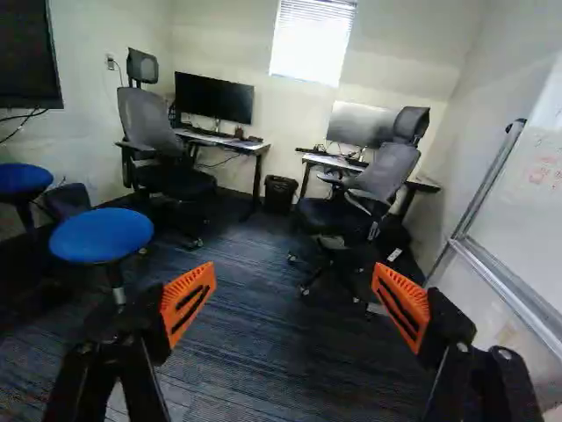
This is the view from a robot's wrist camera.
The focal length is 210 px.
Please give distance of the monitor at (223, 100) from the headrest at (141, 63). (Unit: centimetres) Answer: 88
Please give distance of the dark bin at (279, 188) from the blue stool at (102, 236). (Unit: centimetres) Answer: 174
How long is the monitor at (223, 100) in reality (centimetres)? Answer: 79
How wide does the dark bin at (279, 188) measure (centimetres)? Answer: 31
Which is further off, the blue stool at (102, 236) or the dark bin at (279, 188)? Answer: dark bin
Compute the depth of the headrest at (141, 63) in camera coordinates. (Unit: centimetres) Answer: 133
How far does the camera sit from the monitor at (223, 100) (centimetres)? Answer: 214
